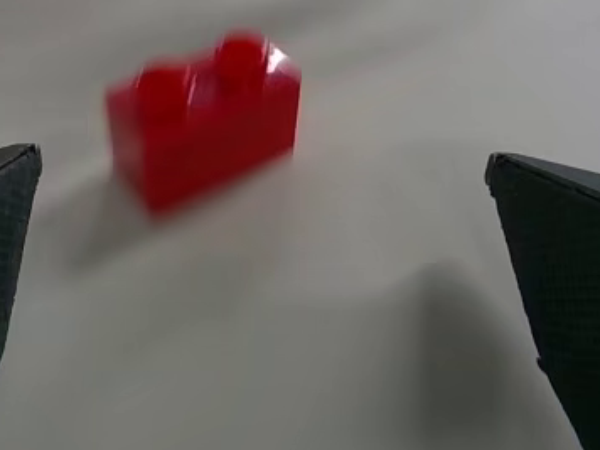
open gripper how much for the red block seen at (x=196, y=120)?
38 mm
